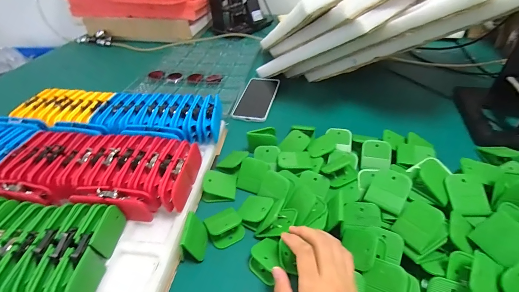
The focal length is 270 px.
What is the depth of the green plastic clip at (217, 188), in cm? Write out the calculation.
Opposite edges: (202, 186), (236, 186)
Actual size across the line of sight ≈ 5.6 cm
Size in pixels = 236 − 202 = 34 px
Distance = focal length × actual size ÷ size in pixels = 270 × 5.6 ÷ 34 = 44.5 cm
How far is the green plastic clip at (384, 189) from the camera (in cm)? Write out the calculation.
Opposite edges: (398, 172), (380, 208)
Actual size across the line of sight ≈ 5.6 cm
Size in pixels = √((398 − 380)² + (208 − 172)²) = 40 px
Distance = focal length × actual size ÷ size in pixels = 270 × 5.6 ÷ 40 = 37.8 cm
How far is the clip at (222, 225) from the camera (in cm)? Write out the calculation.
Opposite edges: (209, 236), (241, 220)
Actual size across the line of sight ≈ 5.2 cm
Size in pixels = √((241 − 209)² + (236 − 220)²) = 36 px
Distance = focal length × actual size ÷ size in pixels = 270 × 5.2 ÷ 36 = 39.0 cm
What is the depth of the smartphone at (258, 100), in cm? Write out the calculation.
Opposite edges: (263, 78), (246, 121)
Actual size across the line of sight ≈ 11.0 cm
Size in pixels = √((263 − 246)² + (121 − 78)²) = 46 px
Distance = focal length × actual size ÷ size in pixels = 270 × 11.0 ÷ 46 = 64.6 cm
